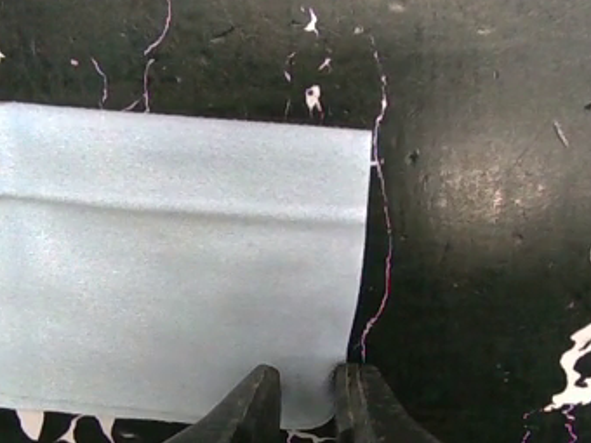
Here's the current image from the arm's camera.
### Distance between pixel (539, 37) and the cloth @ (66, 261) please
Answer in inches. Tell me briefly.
approx 4.1 inches

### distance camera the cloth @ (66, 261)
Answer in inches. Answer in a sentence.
It's roughly 5.7 inches from the lens.

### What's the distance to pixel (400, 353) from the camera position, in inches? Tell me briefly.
Roughly 5.8 inches from the viewpoint.

